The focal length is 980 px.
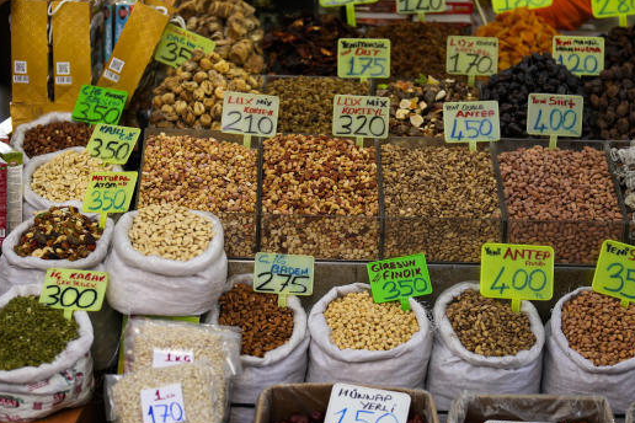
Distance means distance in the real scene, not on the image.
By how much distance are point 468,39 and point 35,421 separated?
1.77 meters

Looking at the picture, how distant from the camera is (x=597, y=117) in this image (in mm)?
2957

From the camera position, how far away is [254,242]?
8.81ft

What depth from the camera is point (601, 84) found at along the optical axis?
3.02 metres

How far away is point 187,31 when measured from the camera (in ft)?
10.6

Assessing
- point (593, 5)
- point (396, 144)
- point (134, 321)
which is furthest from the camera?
point (593, 5)

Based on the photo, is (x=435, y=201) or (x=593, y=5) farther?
(x=593, y=5)

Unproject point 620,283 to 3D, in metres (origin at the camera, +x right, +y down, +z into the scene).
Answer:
(0.78, 0.19, 2.50)

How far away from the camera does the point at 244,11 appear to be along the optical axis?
11.2 ft

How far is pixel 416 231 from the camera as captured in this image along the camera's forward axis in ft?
8.63

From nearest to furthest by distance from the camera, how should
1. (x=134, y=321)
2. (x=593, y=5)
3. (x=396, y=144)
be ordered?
1. (x=134, y=321)
2. (x=396, y=144)
3. (x=593, y=5)

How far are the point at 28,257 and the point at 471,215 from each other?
1.14 meters

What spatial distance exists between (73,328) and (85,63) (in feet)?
3.60

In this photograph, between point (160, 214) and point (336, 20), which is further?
point (336, 20)

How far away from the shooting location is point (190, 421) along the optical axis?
2255mm

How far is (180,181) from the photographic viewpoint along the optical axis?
277 centimetres

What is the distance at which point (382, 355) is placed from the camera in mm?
2387

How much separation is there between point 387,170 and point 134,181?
70 centimetres

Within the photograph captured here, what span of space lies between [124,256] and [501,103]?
124 cm

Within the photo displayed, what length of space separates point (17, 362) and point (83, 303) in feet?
0.73

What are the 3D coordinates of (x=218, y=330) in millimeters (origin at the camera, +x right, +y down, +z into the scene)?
(-237, 285, 2399)

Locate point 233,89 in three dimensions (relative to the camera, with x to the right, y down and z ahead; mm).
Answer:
(-263, -384, 3083)

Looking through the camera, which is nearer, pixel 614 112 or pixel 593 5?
pixel 614 112
